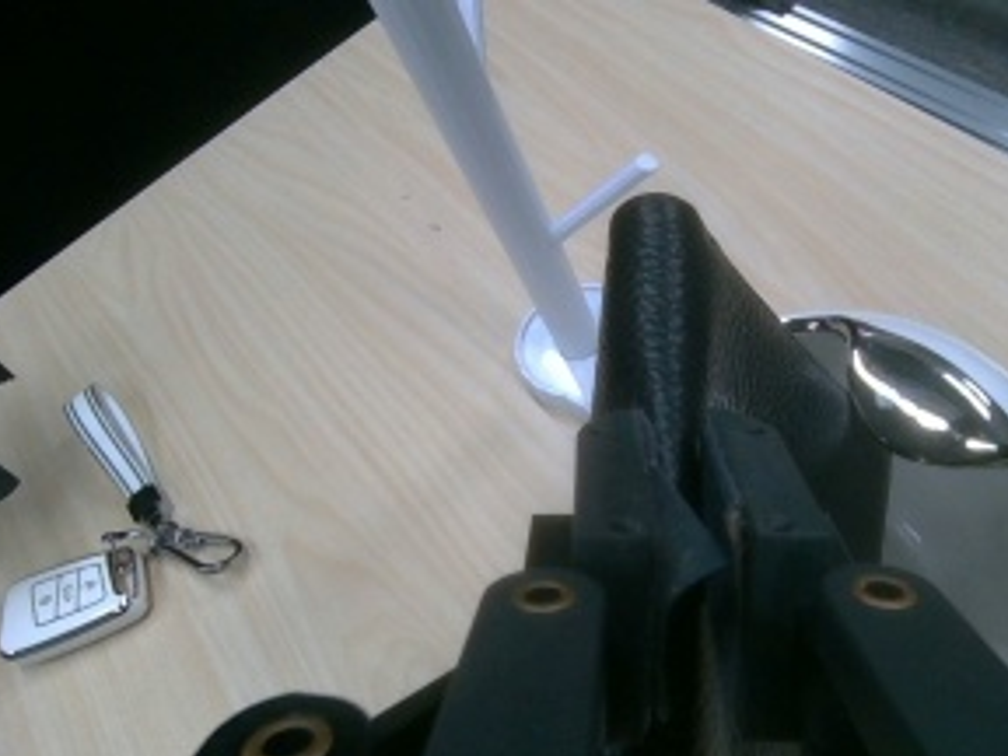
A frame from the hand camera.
the fob located at (85, 600) actual length: 0.067 m
